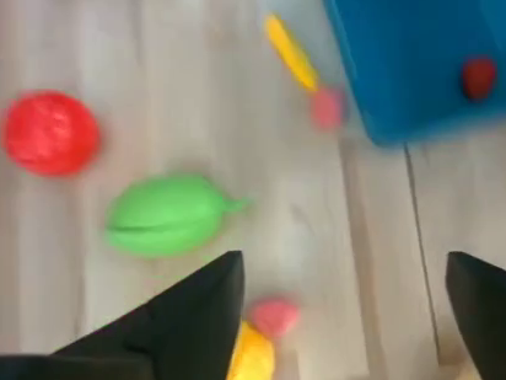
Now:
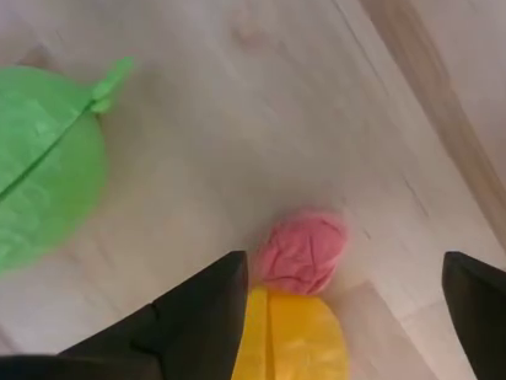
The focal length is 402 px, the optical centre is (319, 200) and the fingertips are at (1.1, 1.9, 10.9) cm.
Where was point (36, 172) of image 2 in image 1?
[195, 225]
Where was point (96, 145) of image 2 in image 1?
[217, 226]
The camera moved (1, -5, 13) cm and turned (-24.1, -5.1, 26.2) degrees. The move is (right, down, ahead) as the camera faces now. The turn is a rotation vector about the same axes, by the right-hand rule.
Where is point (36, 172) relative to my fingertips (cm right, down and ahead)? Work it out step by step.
Same point in image 1: (195, 225)
Lens distortion: small
Corrected for the turn = (195, 225) rotated by (24.1, 5.1, -26.2) degrees = (214, 104)
Disparity in x = 214 - 36 = 178 px
Pixels from centre = 214 - 319 = -105 px
Depth = (focal length * move right - pixels from centre * move ahead) / disparity = (402 * 1 - (-105) * 13) / 178 = (402 - (-1365)) / 178 = 1767 / 178 = 9.9 cm
Right of the camera = (x - centre x) * depth / focal length = (36 - 319) * 9.9 / 402 = -7.0 cm
Down from the camera = (y - centre y) * depth / focal length = (172 - 200) * 9.9 / 402 = -0.7 cm
From the fingertips = (right, down, depth) - fingertips = (-7.0, -0.7, 9.9) - (1.1, 1.9, 10.9) = (-8.1, -2.6, -1.0) cm
Between the fingers? no
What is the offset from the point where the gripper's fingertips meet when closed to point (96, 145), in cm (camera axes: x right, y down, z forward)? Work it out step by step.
Same point in image 1: (217, 226)
Lens distortion: small
Corrected for the turn = (217, 226) rotated by (24.1, 5.1, -26.2) degrees = (234, 95)
Disparity in x = 234 - 96 = 138 px
Pixels from centre = 234 - 319 = -85 px
Depth = (focal length * move right - pixels from centre * move ahead) / disparity = (402 * 1 - (-85) * 13) / 138 = (402 - (-1105)) / 138 = 1507 / 138 = 10.9 cm
Right of the camera = (x - centre x) * depth / focal length = (96 - 319) * 10.9 / 402 = -6.0 cm
Down from the camera = (y - centre y) * depth / focal length = (145 - 200) * 10.9 / 402 = -1.5 cm
From the fingertips = (right, down, depth) - fingertips = (-6.0, -1.5, 10.9) - (1.1, 1.9, 10.9) = (-7.1, -3.4, 0.0) cm
Between the fingers? no
